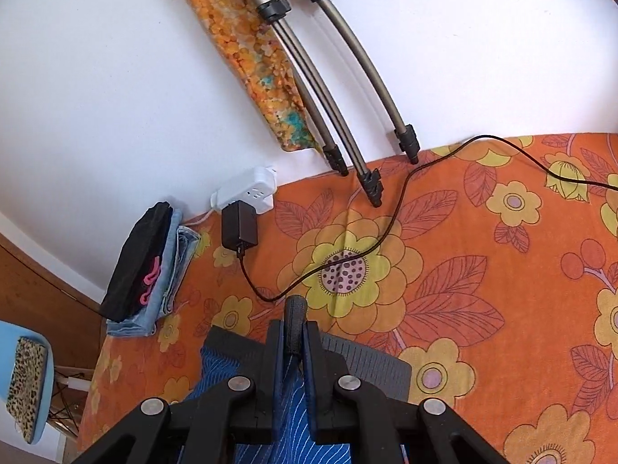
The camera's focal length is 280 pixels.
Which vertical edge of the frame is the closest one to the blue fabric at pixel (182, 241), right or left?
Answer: left
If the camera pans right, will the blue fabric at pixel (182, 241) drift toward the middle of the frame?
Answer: no
